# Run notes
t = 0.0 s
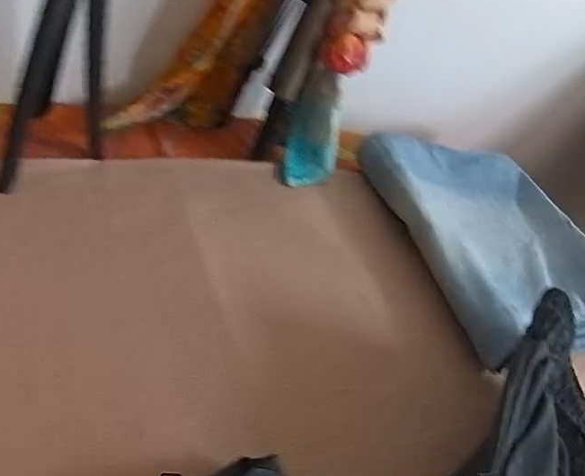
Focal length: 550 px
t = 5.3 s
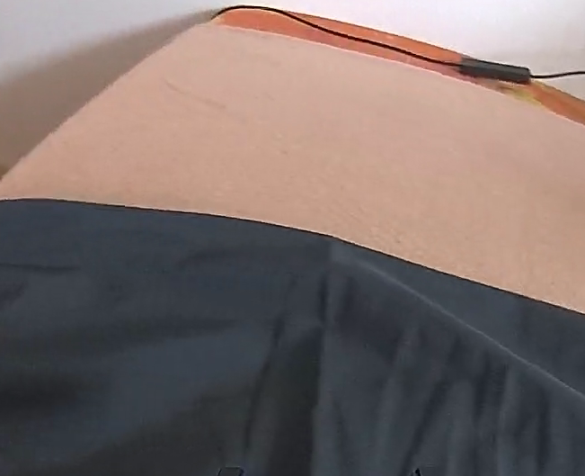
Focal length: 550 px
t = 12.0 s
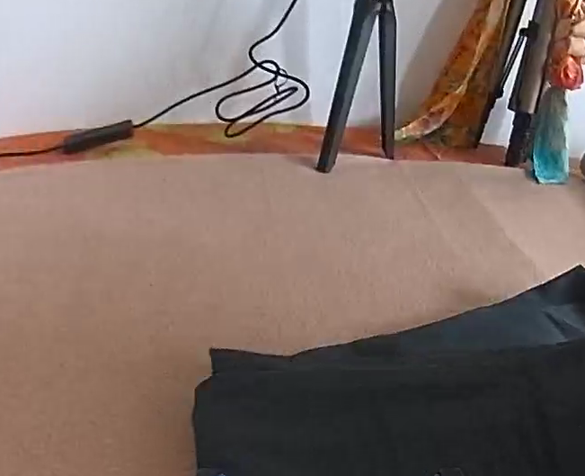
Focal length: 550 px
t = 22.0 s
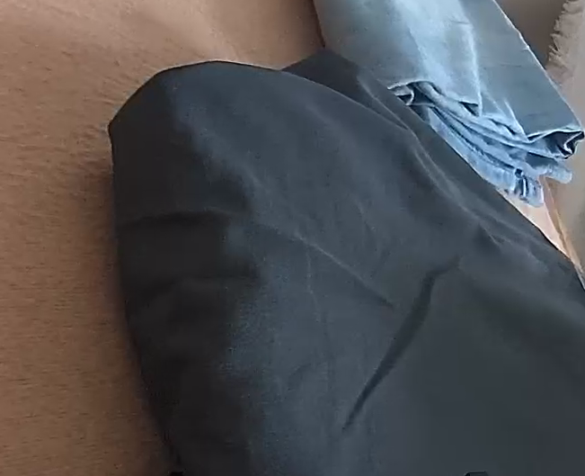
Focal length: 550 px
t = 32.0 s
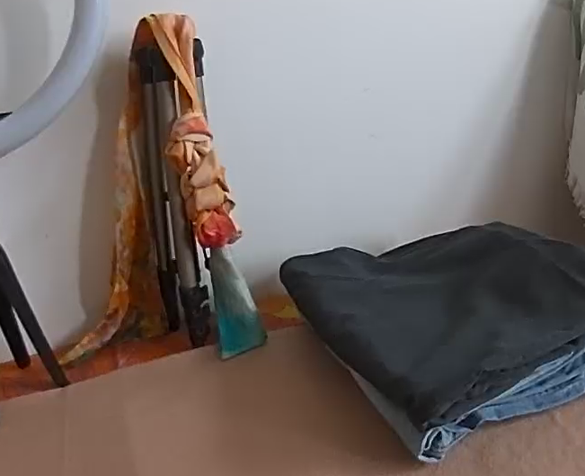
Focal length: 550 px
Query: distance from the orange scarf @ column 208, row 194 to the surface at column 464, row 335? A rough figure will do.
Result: Close to 24 cm.
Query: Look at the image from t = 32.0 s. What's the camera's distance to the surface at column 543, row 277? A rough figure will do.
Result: The camera is 44 cm from the surface at column 543, row 277.
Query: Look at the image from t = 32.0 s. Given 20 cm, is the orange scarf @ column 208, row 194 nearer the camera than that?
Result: no
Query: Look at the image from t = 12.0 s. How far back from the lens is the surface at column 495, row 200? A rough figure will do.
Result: Roughly 48 cm.
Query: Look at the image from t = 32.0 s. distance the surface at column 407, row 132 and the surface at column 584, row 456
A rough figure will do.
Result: Somewhere around 43 cm.
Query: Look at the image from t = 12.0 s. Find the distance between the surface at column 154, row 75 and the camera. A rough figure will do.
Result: About 52 cm from the camera.
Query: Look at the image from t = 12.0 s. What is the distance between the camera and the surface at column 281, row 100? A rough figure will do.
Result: The camera is 56 cm from the surface at column 281, row 100.
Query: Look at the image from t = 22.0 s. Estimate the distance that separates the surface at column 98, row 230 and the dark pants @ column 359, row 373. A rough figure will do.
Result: Estimated: 7 cm.
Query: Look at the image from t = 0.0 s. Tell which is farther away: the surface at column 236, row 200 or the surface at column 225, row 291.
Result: The surface at column 236, row 200 is farther.
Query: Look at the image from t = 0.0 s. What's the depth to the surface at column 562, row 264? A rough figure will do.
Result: Roughly 44 cm from the viewpoint.
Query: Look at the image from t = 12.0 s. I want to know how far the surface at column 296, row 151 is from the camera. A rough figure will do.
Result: Roughly 50 cm.
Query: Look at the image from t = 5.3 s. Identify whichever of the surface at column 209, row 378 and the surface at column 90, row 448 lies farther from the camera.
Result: The surface at column 209, row 378 lies farther out.
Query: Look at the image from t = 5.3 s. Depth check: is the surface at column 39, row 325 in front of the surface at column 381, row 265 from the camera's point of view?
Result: yes
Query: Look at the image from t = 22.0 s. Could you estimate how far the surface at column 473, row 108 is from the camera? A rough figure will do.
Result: Somewhere near 29 cm.
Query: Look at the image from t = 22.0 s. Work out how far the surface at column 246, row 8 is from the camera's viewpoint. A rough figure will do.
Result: Roughly 23 cm.
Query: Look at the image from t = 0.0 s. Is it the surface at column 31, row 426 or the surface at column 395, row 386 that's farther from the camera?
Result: That's the surface at column 395, row 386.
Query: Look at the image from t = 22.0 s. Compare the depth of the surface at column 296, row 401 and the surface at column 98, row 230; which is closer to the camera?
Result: Closer: the surface at column 296, row 401
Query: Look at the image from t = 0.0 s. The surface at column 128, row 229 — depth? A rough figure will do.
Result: 32 cm or so.
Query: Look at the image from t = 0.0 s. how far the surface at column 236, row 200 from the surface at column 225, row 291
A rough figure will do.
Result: roughly 9 cm
